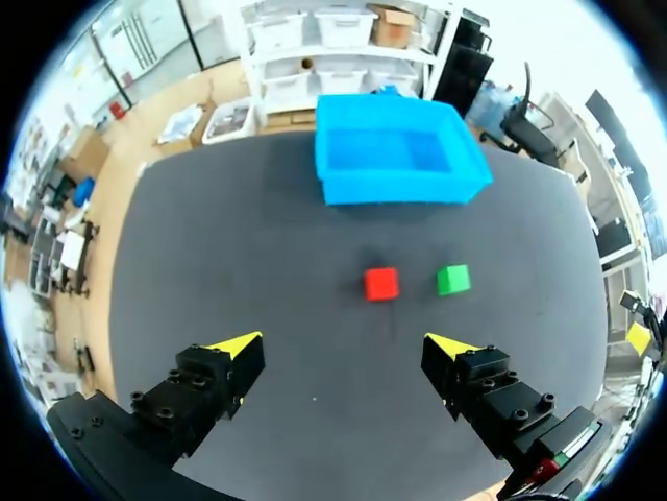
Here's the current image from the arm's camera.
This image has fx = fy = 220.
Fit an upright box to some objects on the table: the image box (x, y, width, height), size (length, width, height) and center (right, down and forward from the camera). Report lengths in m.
1. green cube: [437, 265, 34, 31], [0.034, 0.032, 0.029], [0.146, 0.038, 0.242] m
2. blue plastic bin: [316, 95, 176, 110], [0.237, 0.176, 0.069], [0.095, -0.153, 0.284] m

